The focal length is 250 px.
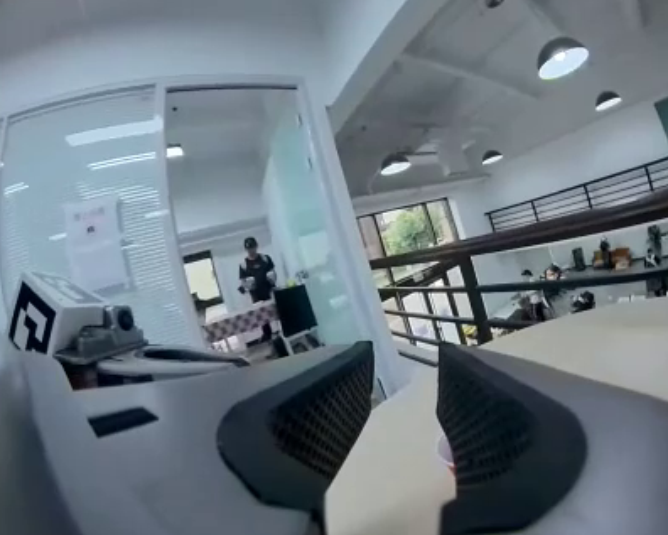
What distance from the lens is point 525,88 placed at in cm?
318.9

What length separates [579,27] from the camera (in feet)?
5.065

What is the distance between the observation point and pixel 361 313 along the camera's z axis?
5.337 feet

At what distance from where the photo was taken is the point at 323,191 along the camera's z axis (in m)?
1.544

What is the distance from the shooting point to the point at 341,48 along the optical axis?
4.154 ft

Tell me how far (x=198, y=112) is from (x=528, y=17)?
3933 millimetres

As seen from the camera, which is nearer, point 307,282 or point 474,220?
point 307,282

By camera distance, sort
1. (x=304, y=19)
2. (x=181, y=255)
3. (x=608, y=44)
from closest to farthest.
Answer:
(x=181, y=255) → (x=304, y=19) → (x=608, y=44)

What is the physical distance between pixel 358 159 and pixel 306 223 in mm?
2754

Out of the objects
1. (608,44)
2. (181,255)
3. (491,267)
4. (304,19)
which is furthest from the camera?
(491,267)

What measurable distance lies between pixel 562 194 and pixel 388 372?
552.5 centimetres

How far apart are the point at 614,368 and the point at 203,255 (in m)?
4.379

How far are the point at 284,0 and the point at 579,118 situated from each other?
18.383 feet

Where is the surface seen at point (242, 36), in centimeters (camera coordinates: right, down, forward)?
(-73.6, -147.1, 131.2)

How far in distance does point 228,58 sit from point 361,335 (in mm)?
1961

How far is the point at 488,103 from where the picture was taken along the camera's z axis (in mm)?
3631

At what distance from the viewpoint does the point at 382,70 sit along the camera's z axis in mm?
1204

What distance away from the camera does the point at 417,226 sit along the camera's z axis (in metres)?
5.512

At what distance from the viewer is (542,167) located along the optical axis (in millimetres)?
4094

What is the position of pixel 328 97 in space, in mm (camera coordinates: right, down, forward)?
(-98, -1147, 1527)

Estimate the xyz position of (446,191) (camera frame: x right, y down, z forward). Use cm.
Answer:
(262.7, -176.6, 543.9)

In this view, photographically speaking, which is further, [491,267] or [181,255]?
[491,267]

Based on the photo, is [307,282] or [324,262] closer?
[324,262]
